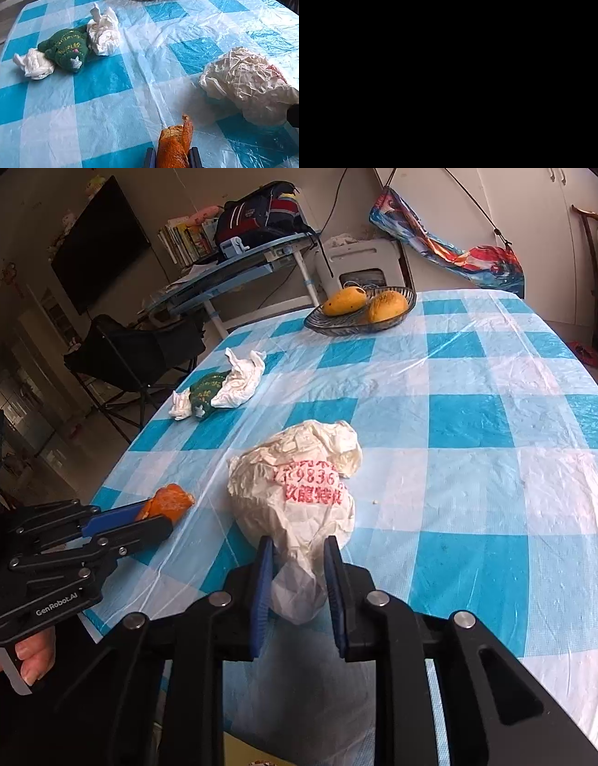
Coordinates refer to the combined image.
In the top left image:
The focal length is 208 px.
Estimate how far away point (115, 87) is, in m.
0.18
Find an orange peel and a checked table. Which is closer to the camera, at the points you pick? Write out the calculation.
Orange peel: at (175, 143), depth ≈ 11.6 cm
Checked table: at (100, 79), depth ≈ 18.8 cm
Comparison: 11.6 < 18.8
Closer: orange peel
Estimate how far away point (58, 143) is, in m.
0.14
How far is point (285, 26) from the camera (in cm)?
26.7
